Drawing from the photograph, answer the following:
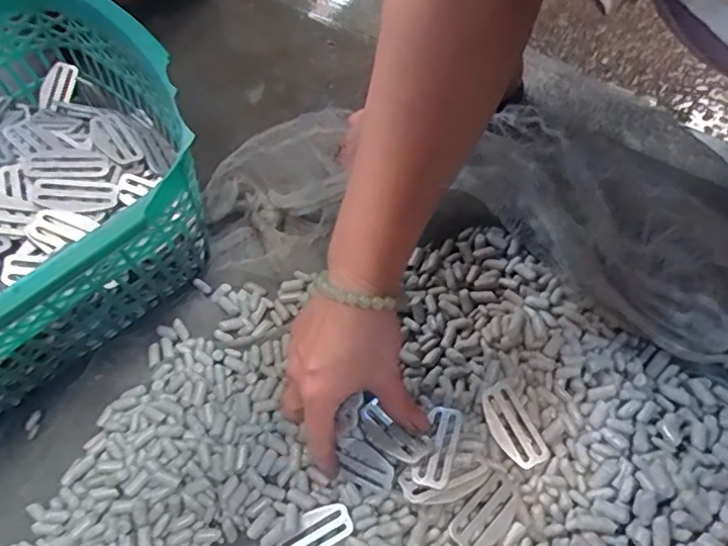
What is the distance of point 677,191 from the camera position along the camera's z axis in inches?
17.63

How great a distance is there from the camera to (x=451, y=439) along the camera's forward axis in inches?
15.28

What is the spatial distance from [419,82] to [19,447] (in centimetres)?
40.9

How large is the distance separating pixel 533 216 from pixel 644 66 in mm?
460

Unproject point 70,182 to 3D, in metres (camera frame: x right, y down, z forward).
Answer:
(-0.224, -0.069, 0.425)

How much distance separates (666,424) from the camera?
398 mm

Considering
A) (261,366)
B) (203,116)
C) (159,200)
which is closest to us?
(159,200)

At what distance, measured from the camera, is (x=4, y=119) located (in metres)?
0.496

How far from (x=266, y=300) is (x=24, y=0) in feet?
1.125

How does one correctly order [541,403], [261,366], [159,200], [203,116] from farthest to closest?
[203,116] → [261,366] → [541,403] → [159,200]

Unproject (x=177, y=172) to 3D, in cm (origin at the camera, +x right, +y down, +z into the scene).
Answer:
(-12.4, -6.7, 37.4)

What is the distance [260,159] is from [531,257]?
0.825 feet

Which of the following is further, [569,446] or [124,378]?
[124,378]

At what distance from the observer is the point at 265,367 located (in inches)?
18.02

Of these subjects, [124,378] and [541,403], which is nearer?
[541,403]

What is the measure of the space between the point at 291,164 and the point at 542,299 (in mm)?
245

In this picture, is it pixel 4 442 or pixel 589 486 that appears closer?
pixel 589 486

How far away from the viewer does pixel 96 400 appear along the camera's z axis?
0.449 m

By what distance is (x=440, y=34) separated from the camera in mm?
315

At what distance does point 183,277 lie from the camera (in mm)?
484

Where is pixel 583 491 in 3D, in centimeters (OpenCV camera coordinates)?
(14.4, 14.4, 38.0)

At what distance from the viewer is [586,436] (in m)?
0.396

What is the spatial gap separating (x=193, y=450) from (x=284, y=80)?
405mm
